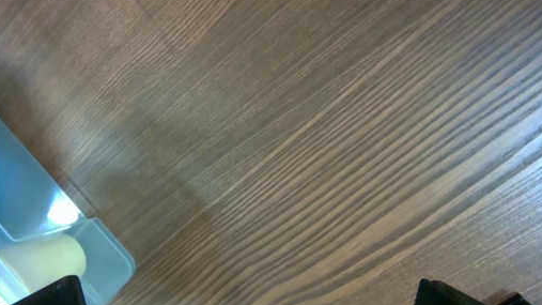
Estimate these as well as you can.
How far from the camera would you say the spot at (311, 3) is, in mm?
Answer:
296mm
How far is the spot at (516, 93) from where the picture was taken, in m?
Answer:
0.28m
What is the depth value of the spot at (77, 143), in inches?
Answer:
14in
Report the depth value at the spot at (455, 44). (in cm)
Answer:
28cm
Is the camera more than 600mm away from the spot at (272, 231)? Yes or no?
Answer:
No
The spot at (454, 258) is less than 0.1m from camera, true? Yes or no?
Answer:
No
